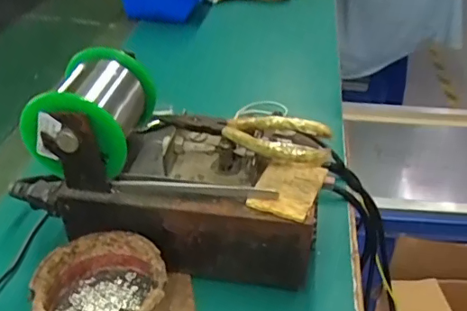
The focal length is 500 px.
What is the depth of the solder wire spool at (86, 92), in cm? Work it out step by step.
Endpoints: (21, 112), (152, 112)
Real size ≈ 9.2 cm
Apparent size = 152 − 21 = 131 px
Depth = focal length × real size ÷ apparent size = 500 × 9.2 ÷ 131 = 35.1 cm
